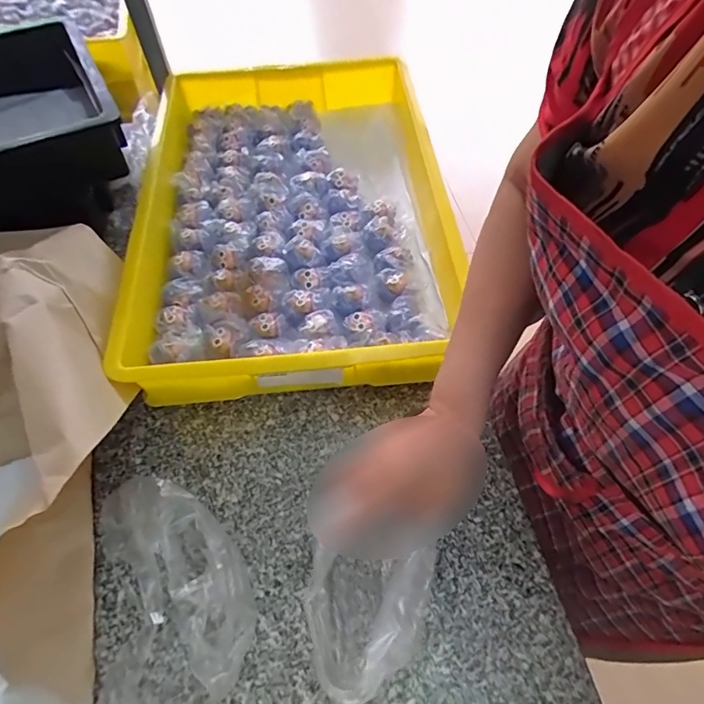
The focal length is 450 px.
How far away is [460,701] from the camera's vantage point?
1.317 feet

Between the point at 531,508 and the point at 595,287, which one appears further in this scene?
the point at 531,508

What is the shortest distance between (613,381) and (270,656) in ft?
1.29

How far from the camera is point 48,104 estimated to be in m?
0.72

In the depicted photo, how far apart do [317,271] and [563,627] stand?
47.6 cm

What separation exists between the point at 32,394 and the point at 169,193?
40.4cm

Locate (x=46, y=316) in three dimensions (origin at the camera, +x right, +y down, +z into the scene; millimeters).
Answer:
(-295, -34, 437)

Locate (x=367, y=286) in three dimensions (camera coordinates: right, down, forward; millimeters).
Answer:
(21, -88, 614)

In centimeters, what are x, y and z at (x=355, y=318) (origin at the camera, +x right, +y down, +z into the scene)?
(0.4, -4.2, 55.7)

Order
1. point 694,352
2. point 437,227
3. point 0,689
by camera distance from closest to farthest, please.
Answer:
point 694,352, point 0,689, point 437,227

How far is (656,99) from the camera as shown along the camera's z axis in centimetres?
16.7

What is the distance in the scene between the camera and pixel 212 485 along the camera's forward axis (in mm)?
502

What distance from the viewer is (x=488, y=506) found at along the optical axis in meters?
0.49

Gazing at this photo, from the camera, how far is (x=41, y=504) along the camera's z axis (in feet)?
1.07

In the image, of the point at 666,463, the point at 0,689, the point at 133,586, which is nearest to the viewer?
the point at 666,463

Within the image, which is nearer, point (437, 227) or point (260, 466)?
point (260, 466)

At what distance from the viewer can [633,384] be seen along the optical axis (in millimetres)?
198

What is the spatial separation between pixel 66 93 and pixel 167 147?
182 millimetres

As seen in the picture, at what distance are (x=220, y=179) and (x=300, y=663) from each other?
0.64 metres

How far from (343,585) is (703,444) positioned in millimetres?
367

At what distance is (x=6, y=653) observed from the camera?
39.4cm

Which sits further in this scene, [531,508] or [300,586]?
[531,508]

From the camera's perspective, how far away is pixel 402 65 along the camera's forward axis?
0.76 meters
